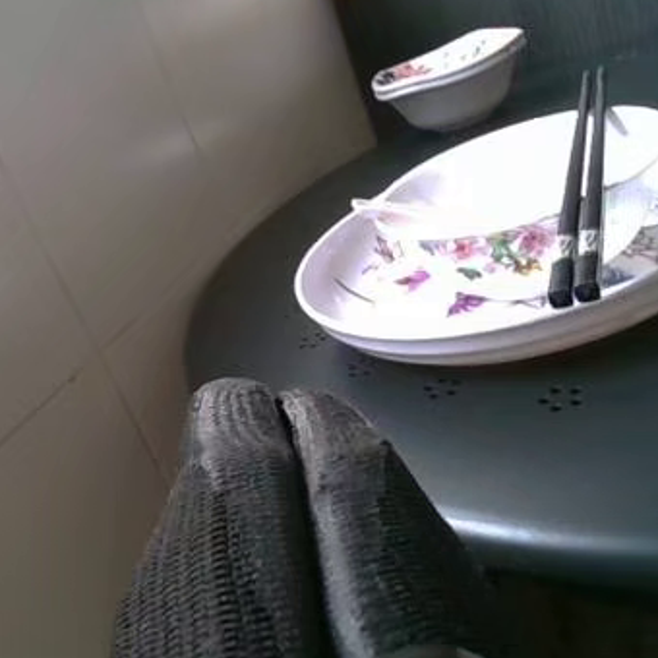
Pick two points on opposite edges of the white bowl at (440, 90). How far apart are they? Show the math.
Actual size ≈ 10.3 cm
Endpoints: (397, 109), (515, 59)
Size in pixels = sqrt((515 - 397)^2 + (109 - 59)^2) = 128 px
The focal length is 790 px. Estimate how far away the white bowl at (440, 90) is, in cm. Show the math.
Depth = focal length * actual size / size in pixels = 790 * 10.3 / 128 = 63.6 cm
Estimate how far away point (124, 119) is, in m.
0.552
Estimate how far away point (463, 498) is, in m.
0.270
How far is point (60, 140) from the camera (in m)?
0.498
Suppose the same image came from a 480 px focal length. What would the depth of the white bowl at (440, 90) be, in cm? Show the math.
Depth = focal length * actual size / size in pixels = 480 * 10.3 / 128 = 38.6 cm
